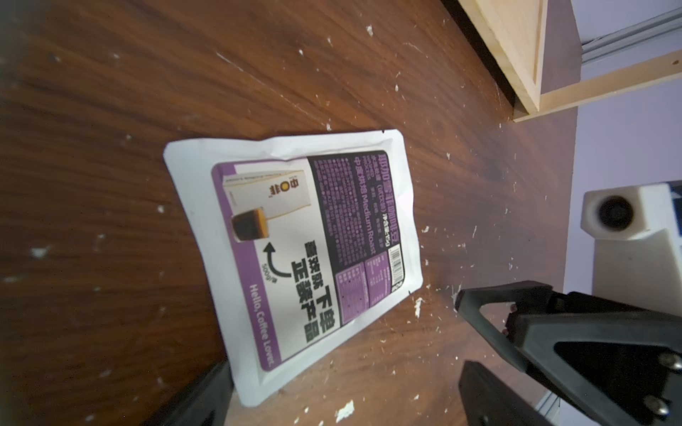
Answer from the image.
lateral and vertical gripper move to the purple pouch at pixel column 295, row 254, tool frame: 2.0 centimeters to the left and 3.2 centimeters up.
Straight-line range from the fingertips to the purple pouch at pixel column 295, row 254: 4.5 centimeters.
